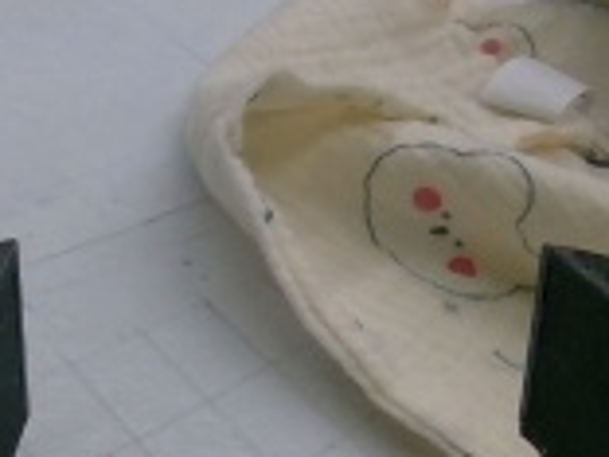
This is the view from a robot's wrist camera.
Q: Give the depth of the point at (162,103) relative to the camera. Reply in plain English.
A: The point at (162,103) is at a depth of 27.8 cm.
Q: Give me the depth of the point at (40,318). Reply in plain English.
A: By my estimate, the point at (40,318) is 18.8 cm from the camera.
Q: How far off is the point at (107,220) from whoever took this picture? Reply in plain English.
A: The point at (107,220) appears at a camera distance of 22.2 cm.
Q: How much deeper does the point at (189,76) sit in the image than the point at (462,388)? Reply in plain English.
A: The range offset of the point at (189,76) beyond the point at (462,388) is 9.2 cm.
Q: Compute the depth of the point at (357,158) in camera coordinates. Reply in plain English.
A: Relative to the camera, the point at (357,158) sits at a depth of 23.5 cm.
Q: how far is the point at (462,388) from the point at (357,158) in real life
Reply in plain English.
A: The direct distance between the point at (357,158) and the point at (462,388) works out to 6.8 cm.
